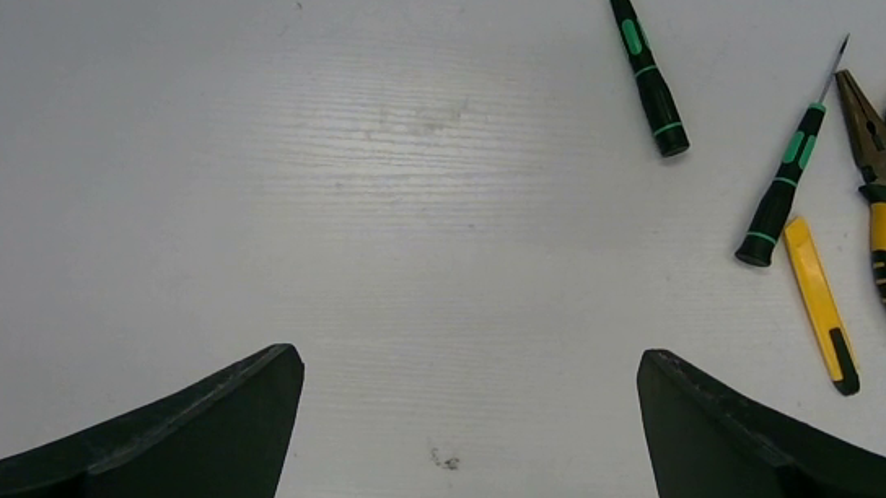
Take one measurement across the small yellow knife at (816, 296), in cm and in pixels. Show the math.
Physical size ≈ 10.0 cm
Edge pixels: (791, 222), (851, 394)
Size in pixels = √((851 - 791)² + (394 - 222)²) = 182 px
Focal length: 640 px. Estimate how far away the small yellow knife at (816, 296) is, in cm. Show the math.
Distance = focal length × physical size / size in pixels = 640 × 10.0 / 182 = 35.2 cm
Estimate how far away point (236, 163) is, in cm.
34.7
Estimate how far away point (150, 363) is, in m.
0.341
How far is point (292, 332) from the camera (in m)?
0.344
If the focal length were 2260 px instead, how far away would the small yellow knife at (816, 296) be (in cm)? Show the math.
Distance = focal length × physical size / size in pixels = 2260 × 10.0 / 182 = 124.2 cm
